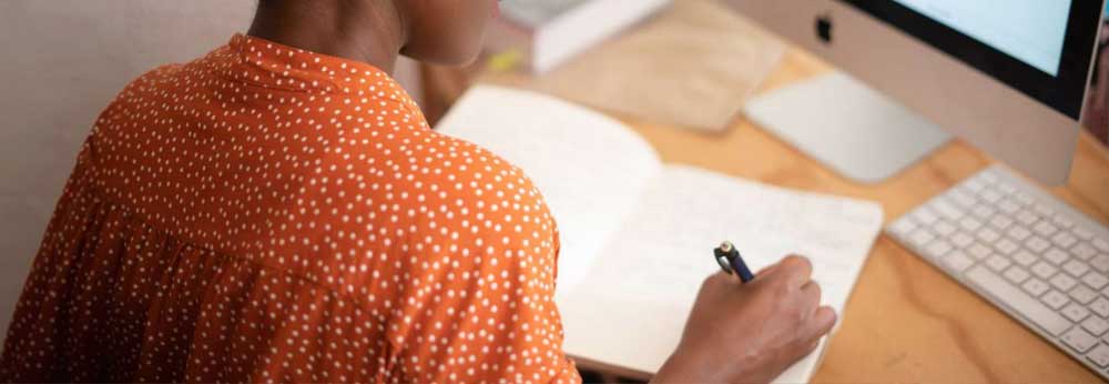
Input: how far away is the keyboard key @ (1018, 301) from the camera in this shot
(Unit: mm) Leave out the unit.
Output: 1228
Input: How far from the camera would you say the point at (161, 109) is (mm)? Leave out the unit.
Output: 1146
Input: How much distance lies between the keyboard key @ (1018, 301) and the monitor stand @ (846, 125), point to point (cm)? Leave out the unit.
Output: 28
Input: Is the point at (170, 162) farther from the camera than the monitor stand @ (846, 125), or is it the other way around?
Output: monitor stand @ (846, 125)
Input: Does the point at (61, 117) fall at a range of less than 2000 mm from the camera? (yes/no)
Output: Yes.
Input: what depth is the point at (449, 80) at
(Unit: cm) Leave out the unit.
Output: 166
